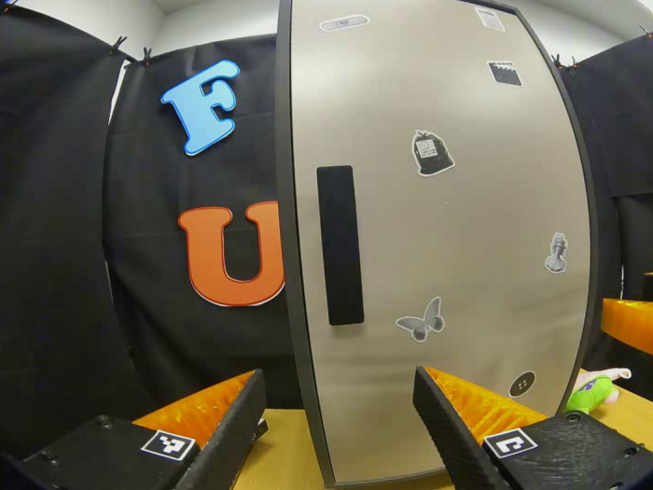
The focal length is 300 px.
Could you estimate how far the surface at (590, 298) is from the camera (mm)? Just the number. 269
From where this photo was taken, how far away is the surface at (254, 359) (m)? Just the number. 0.73
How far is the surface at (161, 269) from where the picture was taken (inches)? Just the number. 29
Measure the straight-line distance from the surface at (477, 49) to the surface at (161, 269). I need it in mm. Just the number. 863
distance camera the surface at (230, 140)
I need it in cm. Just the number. 75
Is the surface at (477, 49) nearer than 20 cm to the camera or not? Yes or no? no
